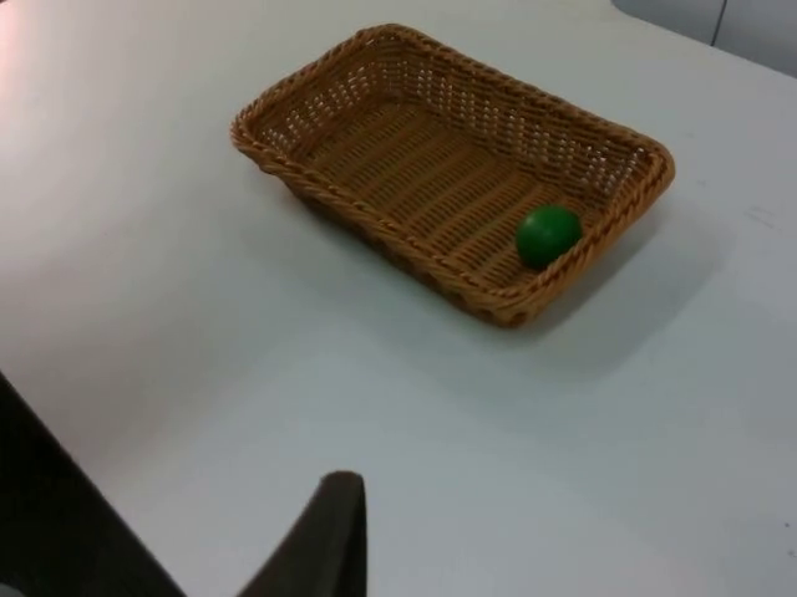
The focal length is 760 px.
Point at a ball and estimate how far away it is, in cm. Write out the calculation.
Pixel: (549, 234)
Edge pixels: (519, 254), (573, 212)
Size in pixels = sqrt((573 - 519)**2 + (254 - 212)**2) = 68 px
True size ~ 4.5 cm
Depth = focal length * true size / size in pixels = 760 * 4.5 / 68 = 50.3 cm
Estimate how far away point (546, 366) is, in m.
0.488
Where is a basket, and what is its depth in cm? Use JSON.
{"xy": [363, 219], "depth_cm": 50.7}
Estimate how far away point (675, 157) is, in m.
0.628
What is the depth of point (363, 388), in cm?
48.1
